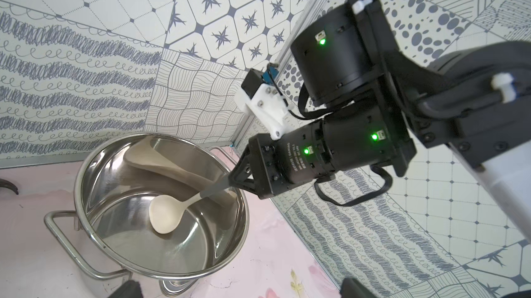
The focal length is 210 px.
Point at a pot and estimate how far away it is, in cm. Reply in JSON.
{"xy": [152, 257], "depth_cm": 41.2}
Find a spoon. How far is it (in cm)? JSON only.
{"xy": [167, 209], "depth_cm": 45.7}
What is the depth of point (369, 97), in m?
0.174
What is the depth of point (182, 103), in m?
0.583
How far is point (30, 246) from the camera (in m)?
0.334
